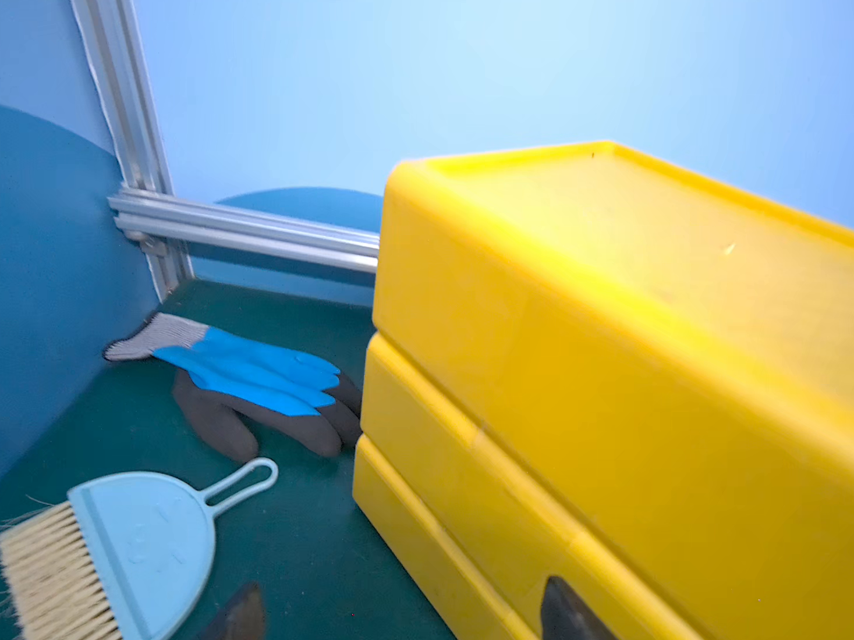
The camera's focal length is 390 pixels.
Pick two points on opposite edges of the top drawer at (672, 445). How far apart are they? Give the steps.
Actual size: about 18.4 cm
Edges: (672, 166), (672, 602)
Size in the image = 602 - 166 = 436 px
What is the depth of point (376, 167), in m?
0.423
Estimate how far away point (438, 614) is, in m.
0.243
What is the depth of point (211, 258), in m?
0.461
